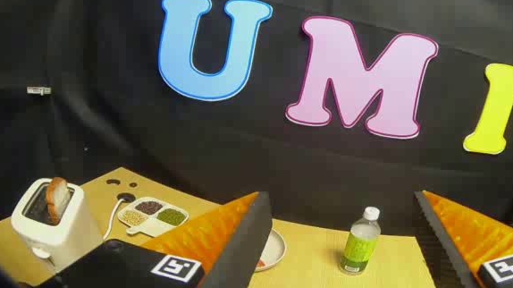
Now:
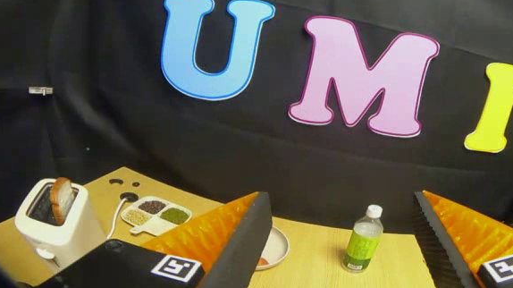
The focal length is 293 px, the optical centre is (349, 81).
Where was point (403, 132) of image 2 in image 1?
[401, 134]
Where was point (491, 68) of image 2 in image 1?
[490, 69]
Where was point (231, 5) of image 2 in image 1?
[229, 5]
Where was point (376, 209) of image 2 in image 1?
[373, 211]
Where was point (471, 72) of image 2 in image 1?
[470, 72]
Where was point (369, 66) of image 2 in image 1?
[367, 67]
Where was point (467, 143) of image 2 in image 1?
[466, 144]
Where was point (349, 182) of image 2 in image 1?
[347, 183]
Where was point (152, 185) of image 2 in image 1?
[149, 186]
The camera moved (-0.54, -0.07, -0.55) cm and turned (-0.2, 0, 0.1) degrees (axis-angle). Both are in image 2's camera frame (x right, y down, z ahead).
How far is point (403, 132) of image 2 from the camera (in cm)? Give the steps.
Same point in image 1: (401, 134)
Lens distortion: too large to triangulate
Estimated depth ≈ 76.9 cm
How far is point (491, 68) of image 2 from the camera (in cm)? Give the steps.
Same point in image 1: (490, 69)
Lens distortion: too large to triangulate
Estimated depth ≈ 77.5 cm
